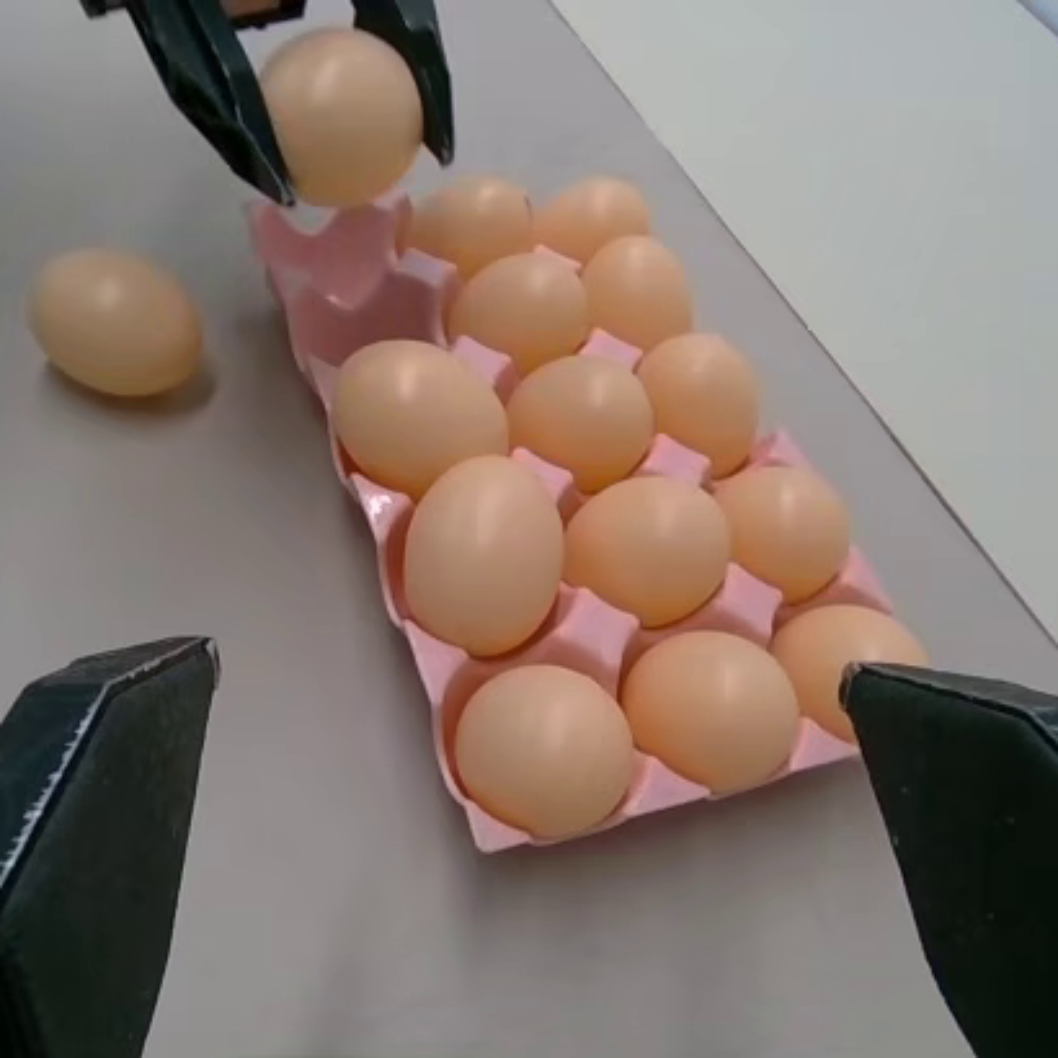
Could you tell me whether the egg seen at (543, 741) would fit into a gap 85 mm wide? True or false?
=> True.
